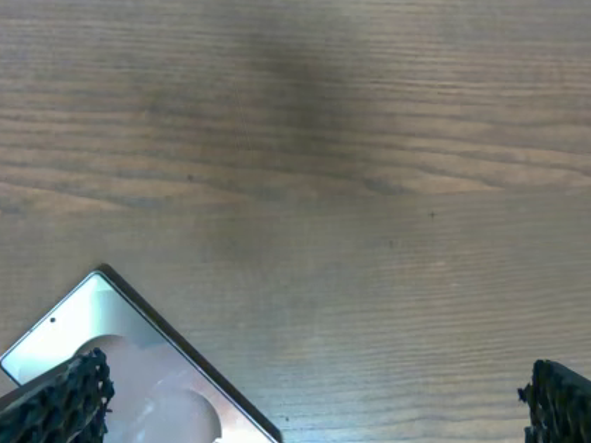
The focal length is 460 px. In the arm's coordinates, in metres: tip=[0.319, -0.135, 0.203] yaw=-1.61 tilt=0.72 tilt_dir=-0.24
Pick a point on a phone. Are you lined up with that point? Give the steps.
Phone: pixel (189, 429)
Spot straight below the gripper: (270, 353)
Offset right in the picture ≈ -0.046 m
Offset up in the picture ≈ -0.044 m
Picture right, in the arm's axes = (cos(yaw), sin(yaw)) = (cos(-1.61), sin(-1.61)) = (-0.039, -0.999)
Picture up, in the arm's axes = (-sin(yaw), cos(yaw)) = (0.999, -0.039)
Move = offset right · picture right + offset up · picture up = -0.046 · (-0.039, -0.999) + (-0.044) · (0.999, -0.039) = (-0.042, 0.048) m
Target = tip + move = (0.319, -0.135) + (-0.042, 0.048) = (0.277, -0.087) m
Length of the move = √((-0.042)² + 0.048²) = 0.064 m
Lined up (within 0.02 m)? 0.064 ≥ 0.02, so no
